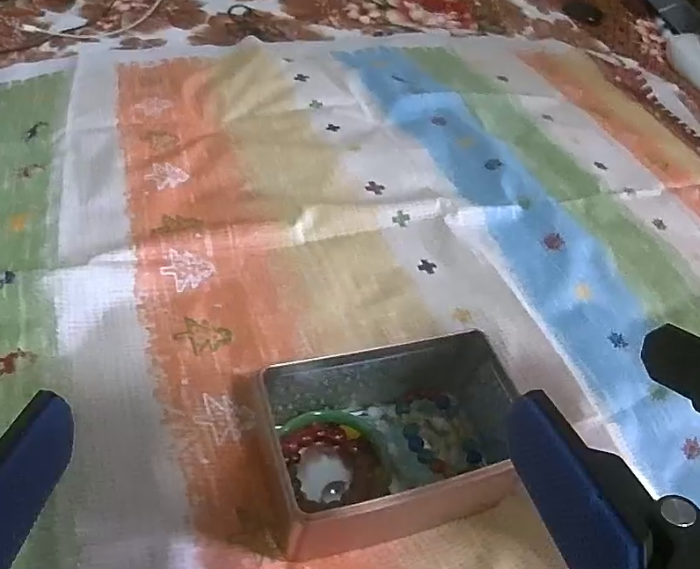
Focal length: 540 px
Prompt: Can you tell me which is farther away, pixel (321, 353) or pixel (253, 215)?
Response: Of pixel (321, 353) and pixel (253, 215), the one farther from the camera is pixel (253, 215).

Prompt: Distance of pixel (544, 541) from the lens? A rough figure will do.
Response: The distance between the lens and pixel (544, 541) is 29 cm.

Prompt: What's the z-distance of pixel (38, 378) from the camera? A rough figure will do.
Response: Pixel (38, 378) lies at roughly 31 cm from the camera.

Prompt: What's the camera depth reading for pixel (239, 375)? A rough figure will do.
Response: The camera is separated from pixel (239, 375) by 35 cm.

